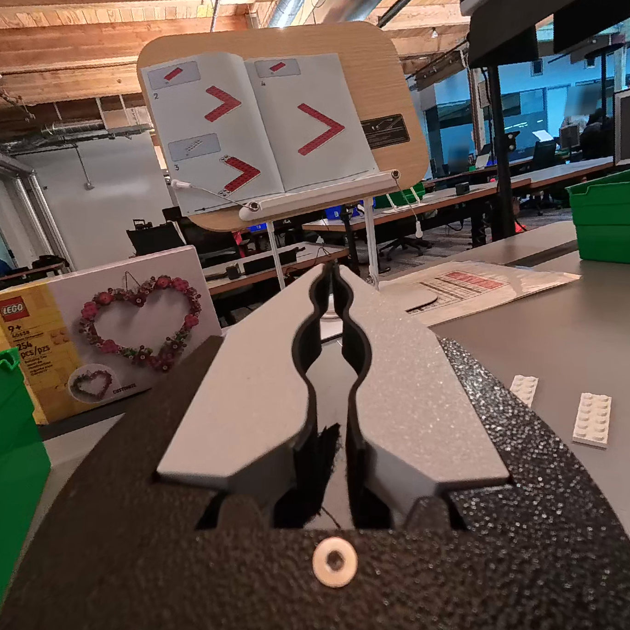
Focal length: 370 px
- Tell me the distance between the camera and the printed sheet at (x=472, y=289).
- 0.490 m
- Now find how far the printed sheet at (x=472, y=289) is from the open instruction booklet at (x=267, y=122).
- 0.339 m
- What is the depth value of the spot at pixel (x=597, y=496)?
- 0.060 m
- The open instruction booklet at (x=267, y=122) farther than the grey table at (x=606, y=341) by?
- 0.147 m
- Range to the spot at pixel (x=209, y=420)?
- 0.075 m
